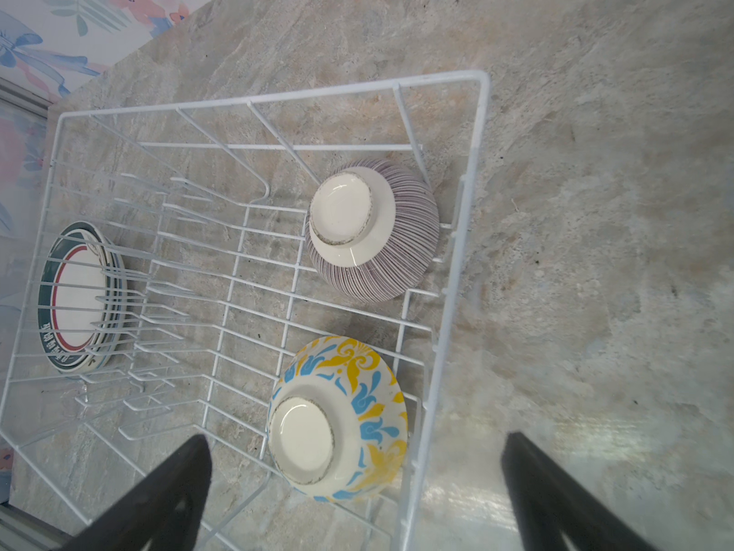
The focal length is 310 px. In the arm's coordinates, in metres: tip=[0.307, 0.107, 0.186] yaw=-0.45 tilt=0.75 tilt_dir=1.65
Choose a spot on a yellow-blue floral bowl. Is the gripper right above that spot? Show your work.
Yellow-blue floral bowl: pixel (336, 414)
Spot straight below the gripper: (445, 375)
Offset right in the image ≈ -0.060 m
Offset up in the image ≈ -0.017 m
Image right, in the arm's axes = (cos(yaw), sin(yaw)) = (cos(-0.45), sin(-0.45)) = (0.900, -0.435)
Image up, in the arm's axes = (-sin(yaw), cos(yaw)) = (0.435, 0.900)
Move = offset right × image right + offset up × image up = -0.060 × (0.900, -0.435) + (-0.017) × (0.435, 0.900) = (-0.061, 0.011) m
Target = tip + move = (0.307, 0.107) + (-0.061, 0.011) = (0.246, 0.118) m
Distance to move = √((-0.061)² + 0.011²) = 0.062 m
Lined up (within 0.02 m)? 0.062 ≥ 0.02, so no
